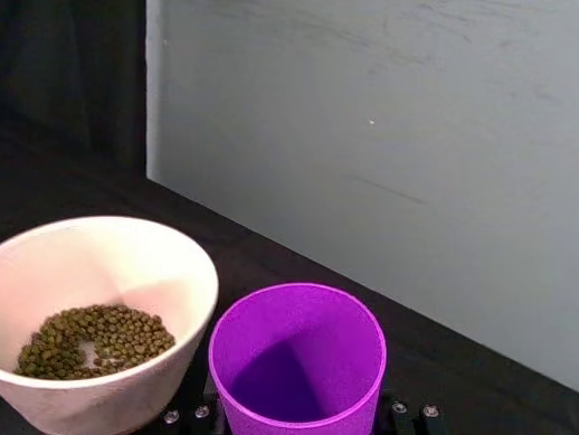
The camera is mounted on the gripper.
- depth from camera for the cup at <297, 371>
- That's 16.4 cm.
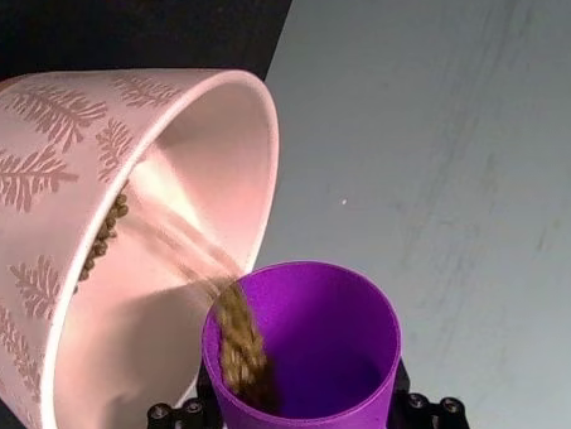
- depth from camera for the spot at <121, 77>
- That's 13.9 cm.
